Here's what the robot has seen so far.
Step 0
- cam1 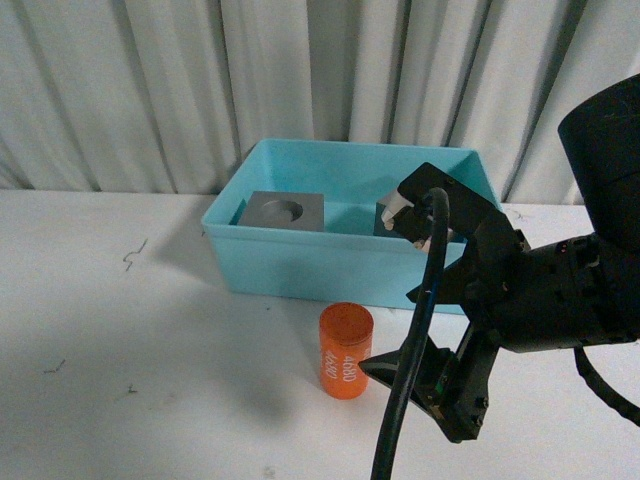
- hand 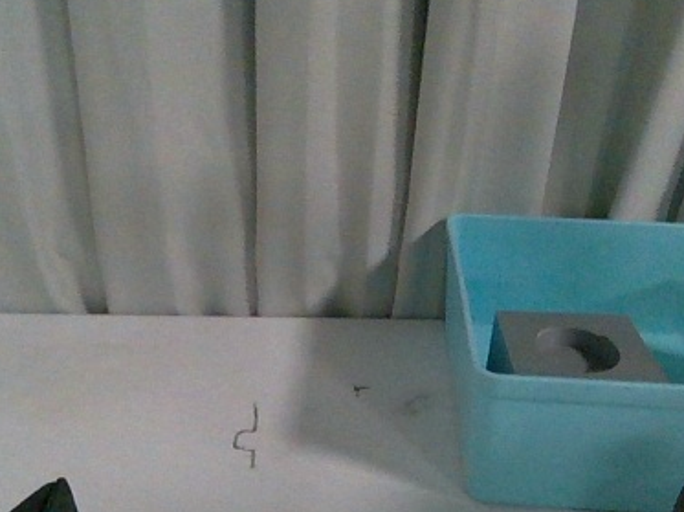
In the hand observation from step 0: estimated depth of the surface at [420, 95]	55.5 centimeters
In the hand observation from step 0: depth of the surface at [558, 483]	44.0 centimeters
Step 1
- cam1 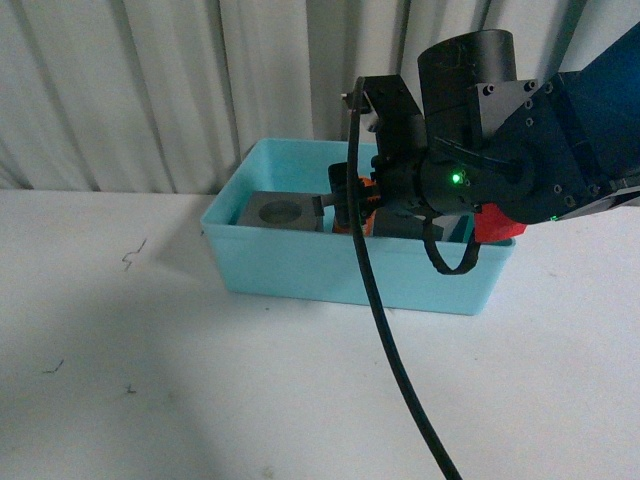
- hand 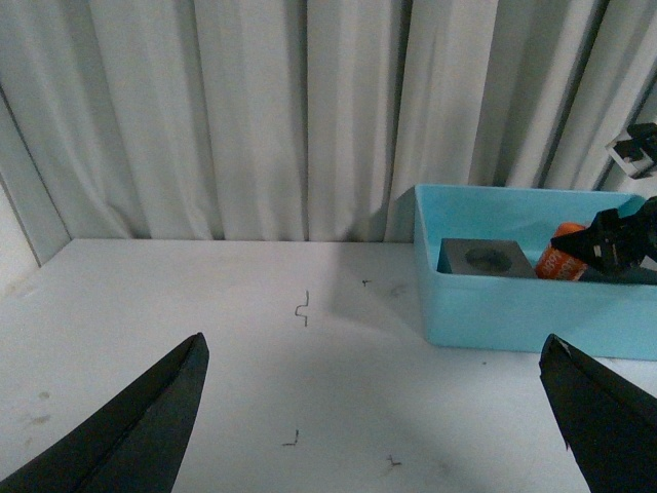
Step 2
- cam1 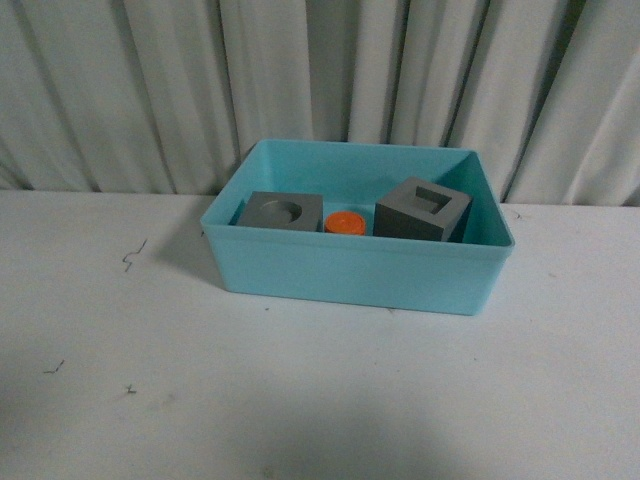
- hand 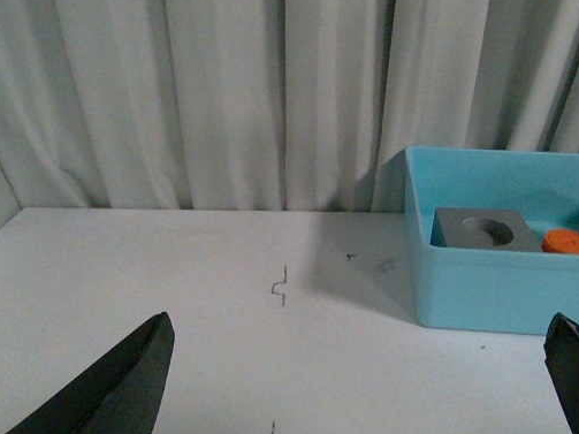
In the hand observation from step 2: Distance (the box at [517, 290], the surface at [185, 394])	31.0 centimeters
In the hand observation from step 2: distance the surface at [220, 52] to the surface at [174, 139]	13.8 centimeters
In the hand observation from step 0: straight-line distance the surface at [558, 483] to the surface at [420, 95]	28.7 centimeters
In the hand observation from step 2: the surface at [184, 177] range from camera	64.4 centimeters
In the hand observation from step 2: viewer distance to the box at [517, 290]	40.8 centimeters
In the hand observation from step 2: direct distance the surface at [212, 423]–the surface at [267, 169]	34.5 centimeters
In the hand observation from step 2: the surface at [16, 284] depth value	53.6 centimeters
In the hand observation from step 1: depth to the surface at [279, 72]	51.4 centimeters
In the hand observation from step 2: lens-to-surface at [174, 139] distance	61.1 centimeters
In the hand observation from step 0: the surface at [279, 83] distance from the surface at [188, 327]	22.5 centimeters
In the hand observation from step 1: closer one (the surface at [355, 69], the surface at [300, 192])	The surface at [355, 69]
